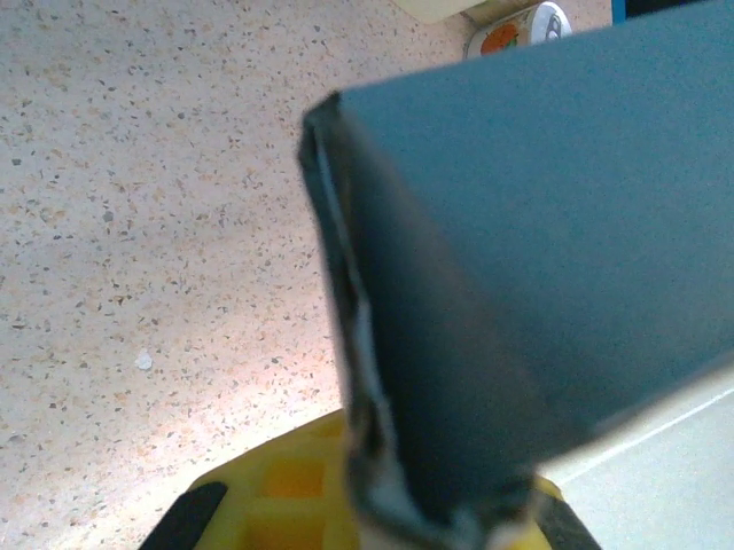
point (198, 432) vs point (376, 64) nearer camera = point (198, 432)
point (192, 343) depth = 0.233 m
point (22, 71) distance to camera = 0.183 m
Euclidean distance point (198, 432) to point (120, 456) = 0.038 m
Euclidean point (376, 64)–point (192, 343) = 0.222 m
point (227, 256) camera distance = 0.244 m
